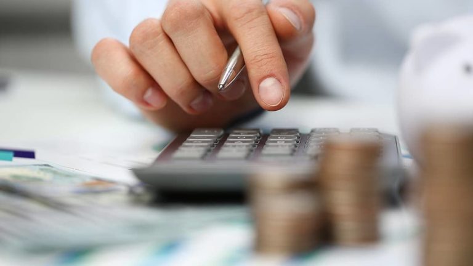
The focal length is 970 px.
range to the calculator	0.416 m
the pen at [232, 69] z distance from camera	0.483 m
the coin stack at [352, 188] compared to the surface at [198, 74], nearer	The coin stack at [352, 188]
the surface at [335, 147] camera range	0.330 m
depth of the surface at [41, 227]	0.359 m
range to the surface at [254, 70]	0.477 m
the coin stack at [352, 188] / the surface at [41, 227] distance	0.117 m
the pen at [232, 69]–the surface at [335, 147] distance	0.162 m
